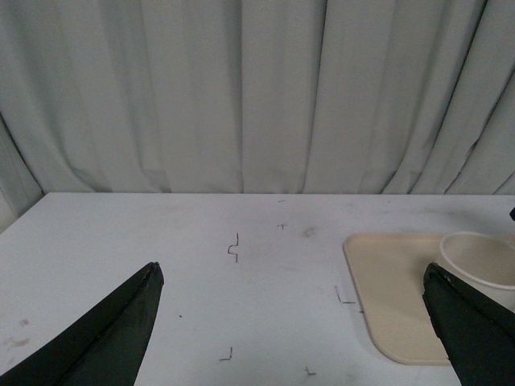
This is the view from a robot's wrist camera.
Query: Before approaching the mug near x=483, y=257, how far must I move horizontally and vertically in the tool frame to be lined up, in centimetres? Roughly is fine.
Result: right by 26 centimetres, down by 18 centimetres
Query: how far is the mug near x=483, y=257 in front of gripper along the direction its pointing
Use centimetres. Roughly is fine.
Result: 22 centimetres
